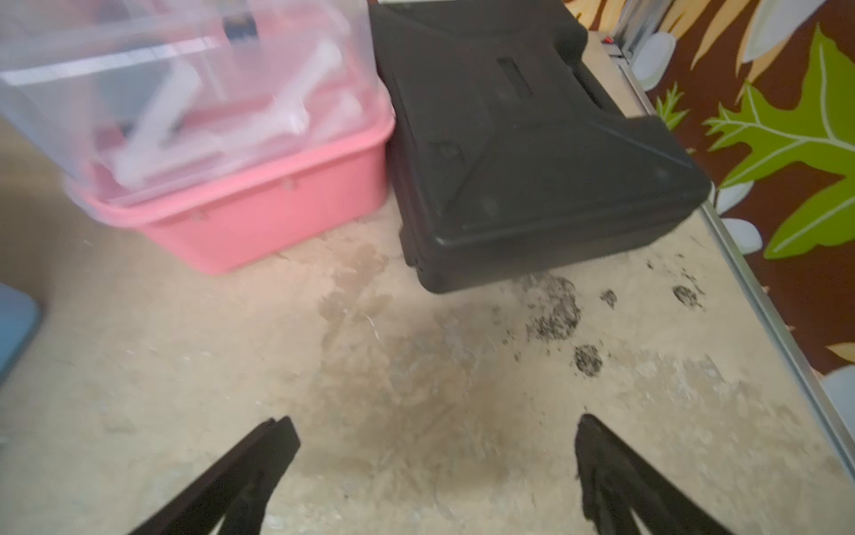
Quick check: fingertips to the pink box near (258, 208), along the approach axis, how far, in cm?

10.2

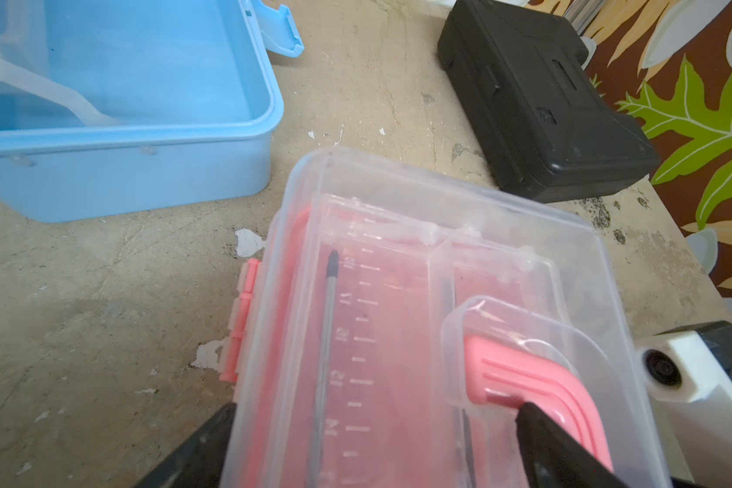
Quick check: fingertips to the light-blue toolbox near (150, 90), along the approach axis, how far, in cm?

19.3

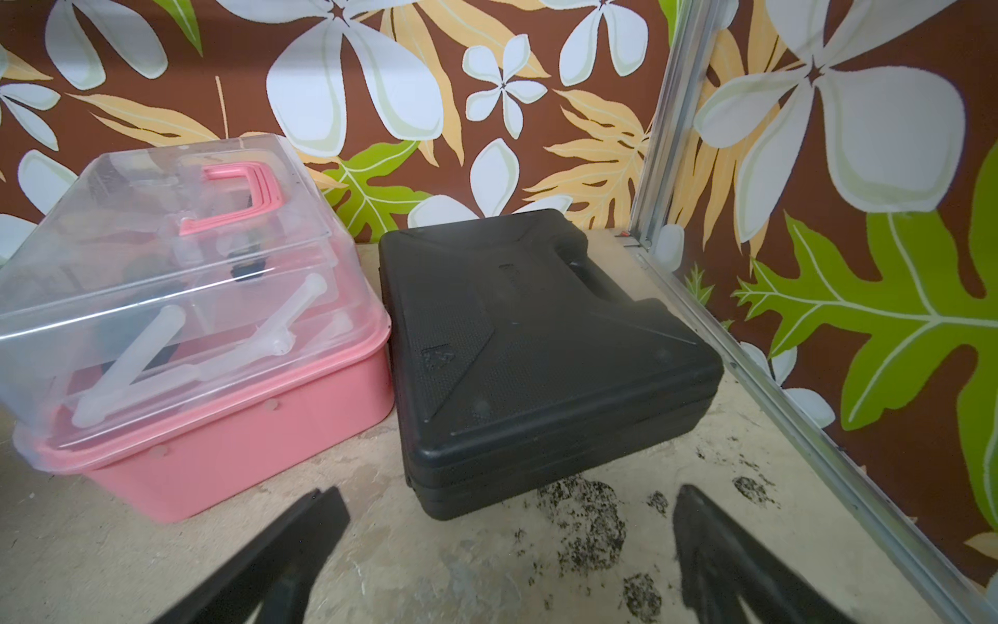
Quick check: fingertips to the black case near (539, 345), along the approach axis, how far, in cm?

11.9

